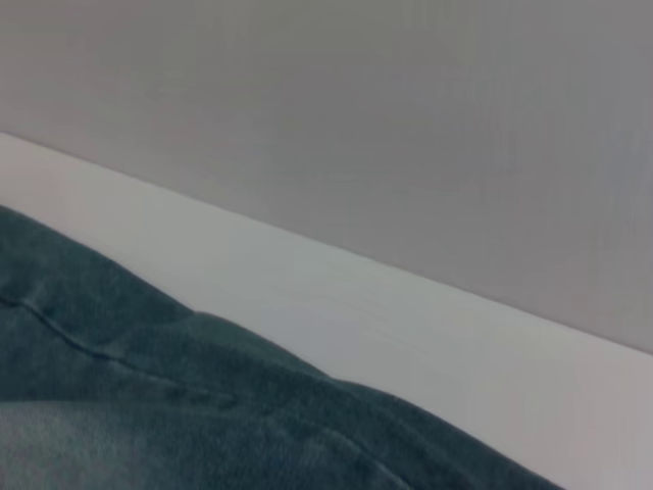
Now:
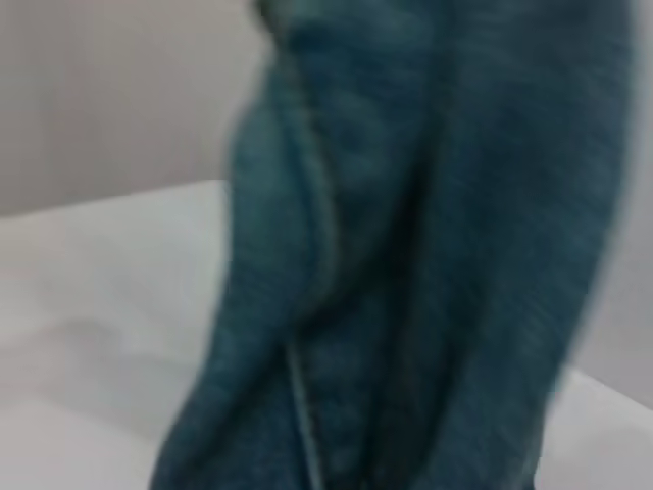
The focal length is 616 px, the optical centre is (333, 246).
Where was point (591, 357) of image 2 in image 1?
[145, 164]
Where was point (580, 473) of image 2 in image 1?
[120, 245]
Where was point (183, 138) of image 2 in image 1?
out of view
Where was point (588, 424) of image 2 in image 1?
[139, 213]
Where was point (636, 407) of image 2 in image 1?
[183, 196]
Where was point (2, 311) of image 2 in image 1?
out of view
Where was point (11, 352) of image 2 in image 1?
out of view
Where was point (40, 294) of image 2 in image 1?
out of view
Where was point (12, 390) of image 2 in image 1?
out of view
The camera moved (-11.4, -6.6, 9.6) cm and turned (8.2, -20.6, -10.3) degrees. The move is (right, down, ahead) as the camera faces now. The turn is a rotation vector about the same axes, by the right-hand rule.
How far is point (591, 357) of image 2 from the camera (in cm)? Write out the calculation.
Same point in image 1: (145, 164)
Lens distortion: small
Without the rotation = (145, 164) rotated by (-8.2, 20.6, 10.3) degrees = (381, 243)
Parallax in x = 381 − 591 = -210 px
Pixels from centre = 381 − 333 = 48 px
Depth = (focal length × move right − pixels from centre × move ahead) ÷ parallax = (616 × (-11.4) − 48 × 9.6) ÷ (-210) = (-7022.4 − 460.8) ÷ (-210) = -7483.2 ÷ (-210) = 35.6 cm
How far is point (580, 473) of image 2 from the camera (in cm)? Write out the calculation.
Same point in image 1: (120, 245)
Lens distortion: small
Without the rotation = (120, 245) rotated by (-8.2, 20.6, 10.3) degrees = (344, 315)
Parallax in x = 344 − 580 = -236 px
Pixels from centre = 344 − 333 = 11 px
Depth = (focal length × move right − pixels from centre × move ahead) ÷ parallax = (616 × (-11.4) − 11 × 9.6) ÷ (-236) = (-7022.4 − 105.6) ÷ (-236) = -7128 ÷ (-236) = 30.2 cm
